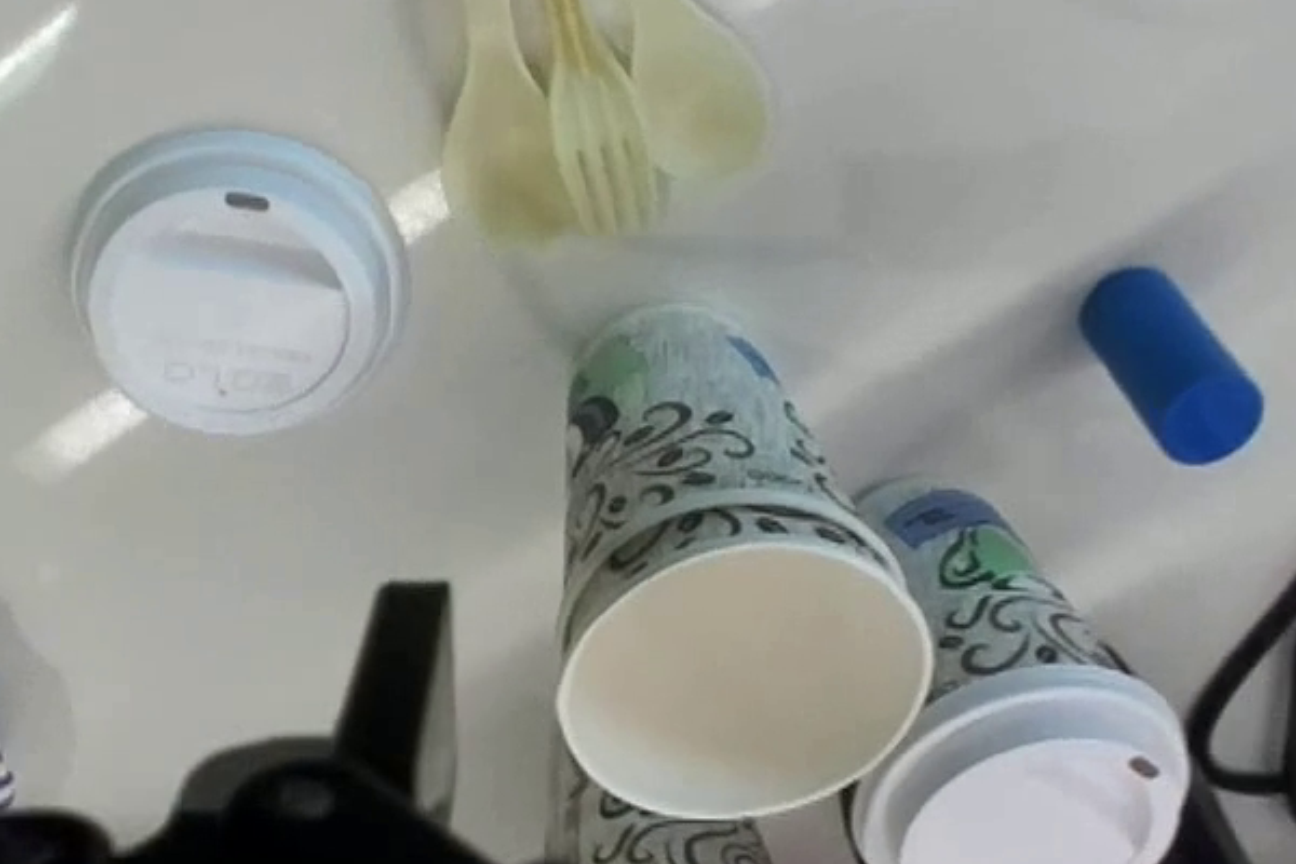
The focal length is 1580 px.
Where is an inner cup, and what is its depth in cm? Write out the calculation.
Pixel: (746, 670)
Edges: (562, 681), (927, 681)
Apparent span = 927 - 562 = 365 px
Physical span ≈ 8.3 cm
Depth = focal length * physical span / apparent span = 1580 * 8.3 / 365 = 35.9 cm
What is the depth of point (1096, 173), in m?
0.447
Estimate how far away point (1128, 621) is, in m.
0.552
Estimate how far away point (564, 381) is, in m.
0.470
